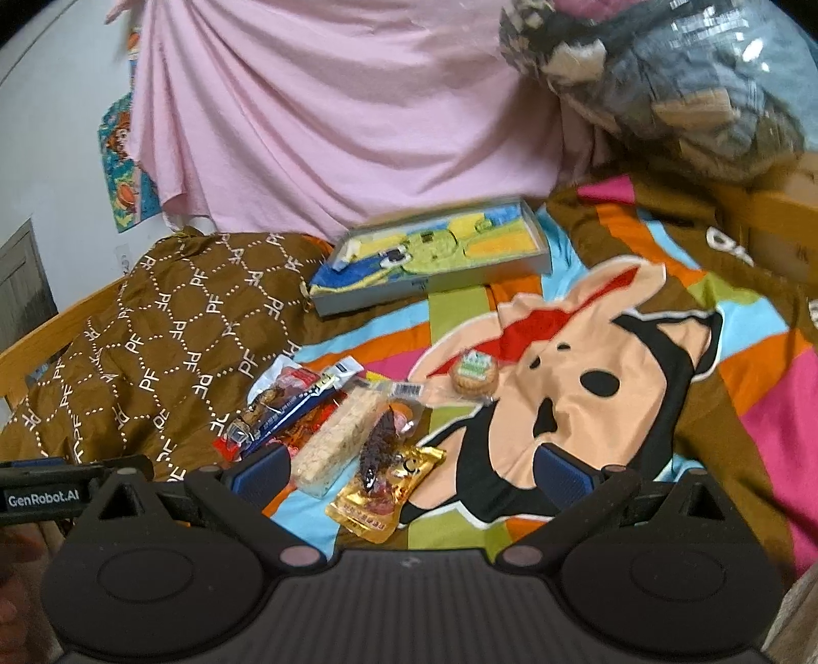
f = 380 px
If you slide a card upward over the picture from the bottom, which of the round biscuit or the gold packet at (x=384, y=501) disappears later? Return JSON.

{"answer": "the round biscuit"}

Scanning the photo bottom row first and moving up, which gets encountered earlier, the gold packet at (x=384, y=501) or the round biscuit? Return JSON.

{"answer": "the gold packet"}

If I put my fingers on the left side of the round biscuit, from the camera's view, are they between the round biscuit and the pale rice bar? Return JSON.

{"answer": "yes"}

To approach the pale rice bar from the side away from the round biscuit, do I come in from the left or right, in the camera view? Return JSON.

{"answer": "left"}

